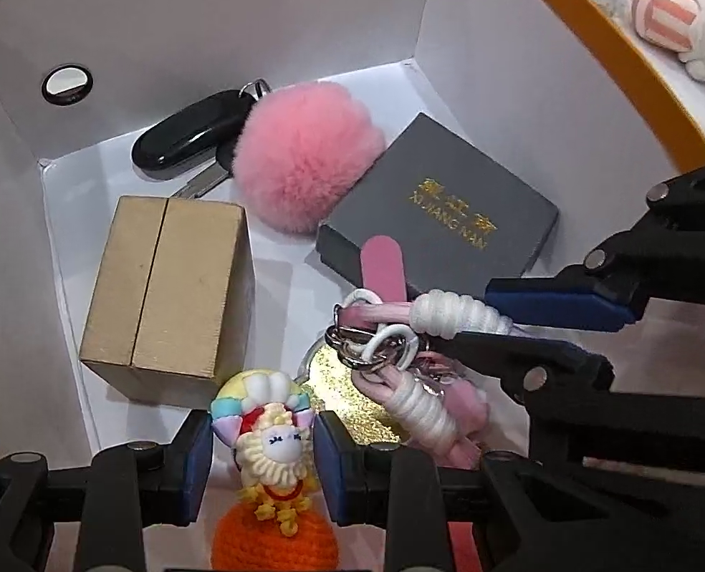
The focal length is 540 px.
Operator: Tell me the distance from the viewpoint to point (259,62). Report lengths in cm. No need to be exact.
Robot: 24 centimetres
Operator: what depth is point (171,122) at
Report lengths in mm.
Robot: 232 millimetres
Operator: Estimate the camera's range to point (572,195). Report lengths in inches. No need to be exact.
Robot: 8 inches
